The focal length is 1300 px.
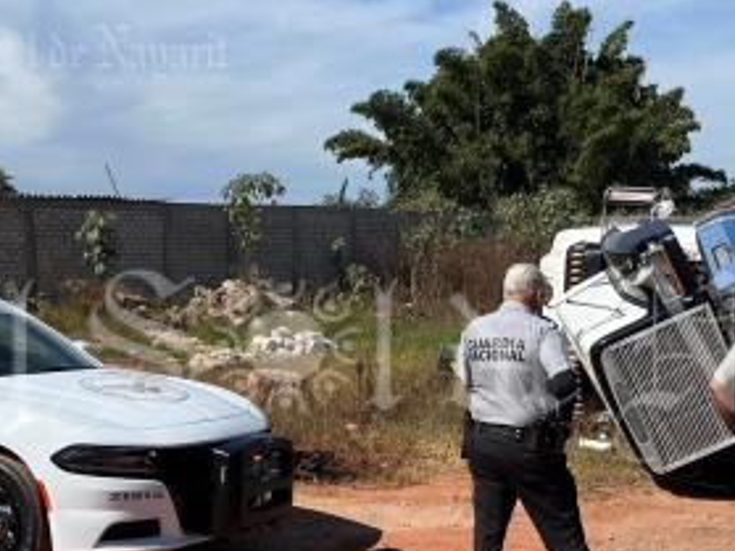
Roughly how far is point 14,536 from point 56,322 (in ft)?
38.5

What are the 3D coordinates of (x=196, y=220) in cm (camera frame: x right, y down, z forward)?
(-289, -92, 2253)

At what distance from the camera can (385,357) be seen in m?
12.8

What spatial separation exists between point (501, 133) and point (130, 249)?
1362 cm

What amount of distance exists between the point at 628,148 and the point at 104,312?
53.5 ft

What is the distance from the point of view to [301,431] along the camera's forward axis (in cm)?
1035

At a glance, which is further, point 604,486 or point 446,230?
point 446,230

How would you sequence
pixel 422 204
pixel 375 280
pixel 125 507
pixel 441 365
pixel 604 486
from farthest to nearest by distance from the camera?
pixel 422 204 → pixel 375 280 → pixel 441 365 → pixel 604 486 → pixel 125 507

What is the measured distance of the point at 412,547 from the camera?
25.2 feet

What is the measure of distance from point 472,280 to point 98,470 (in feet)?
45.5

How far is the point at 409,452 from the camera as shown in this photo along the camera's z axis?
34.2 ft

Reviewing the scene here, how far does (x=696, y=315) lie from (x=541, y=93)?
24299 mm

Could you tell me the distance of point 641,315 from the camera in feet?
30.2

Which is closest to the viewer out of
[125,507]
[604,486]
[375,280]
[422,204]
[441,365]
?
[125,507]

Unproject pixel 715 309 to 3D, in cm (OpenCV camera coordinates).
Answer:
(248, 24, 911)

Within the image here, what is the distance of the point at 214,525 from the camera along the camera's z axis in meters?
6.55

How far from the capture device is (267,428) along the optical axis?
715 cm

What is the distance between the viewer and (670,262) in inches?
365

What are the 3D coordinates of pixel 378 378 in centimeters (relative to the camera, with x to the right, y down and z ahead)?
(10, 94, 1182)

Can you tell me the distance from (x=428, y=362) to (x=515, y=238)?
9.26m

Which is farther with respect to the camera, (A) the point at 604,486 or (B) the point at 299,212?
(B) the point at 299,212

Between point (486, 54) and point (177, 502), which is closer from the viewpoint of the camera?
point (177, 502)

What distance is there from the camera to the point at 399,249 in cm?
2536
